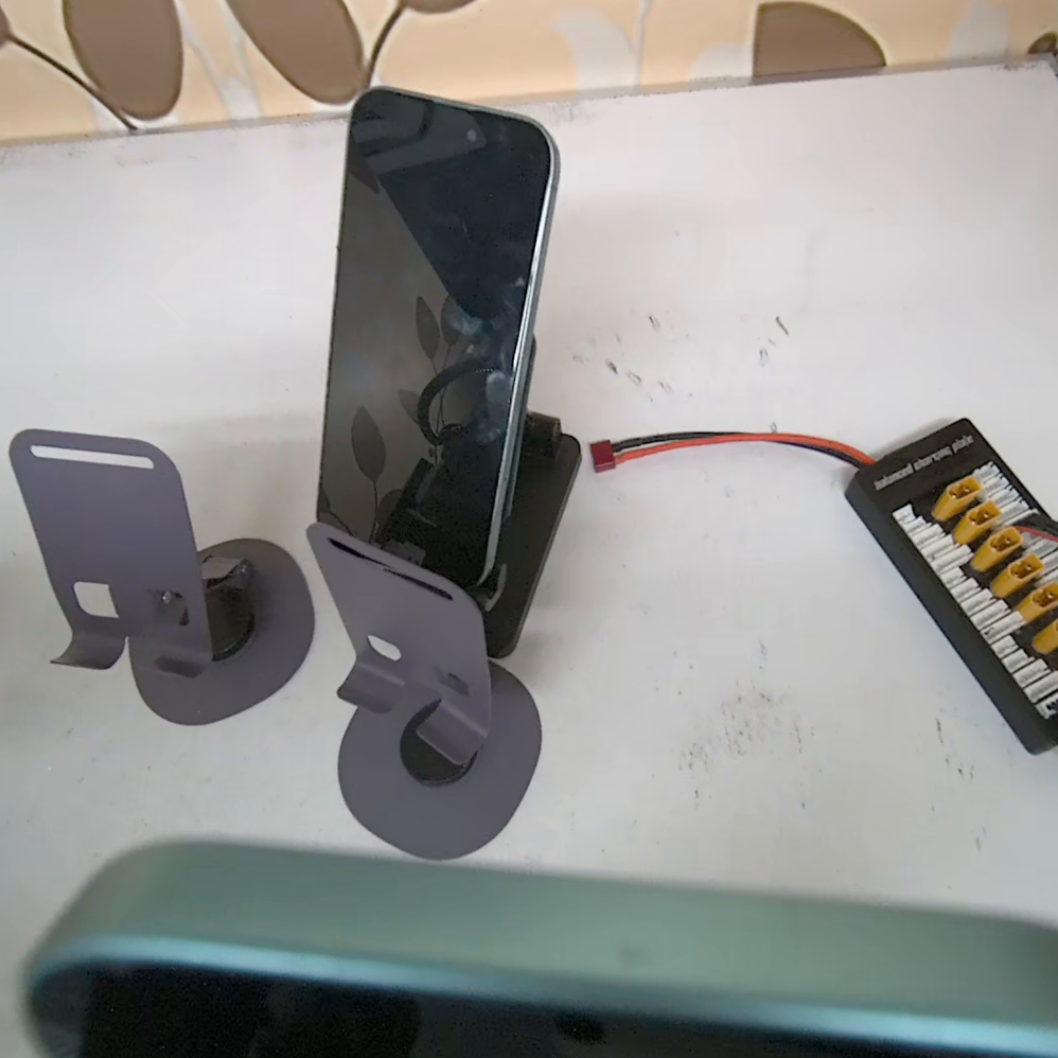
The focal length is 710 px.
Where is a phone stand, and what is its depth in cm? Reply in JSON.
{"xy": [126, 495], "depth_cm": 24.8}
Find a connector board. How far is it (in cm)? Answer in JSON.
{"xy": [1044, 632], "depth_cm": 31.0}
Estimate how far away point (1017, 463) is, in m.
0.367
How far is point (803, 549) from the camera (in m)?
0.349
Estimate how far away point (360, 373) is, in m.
0.252
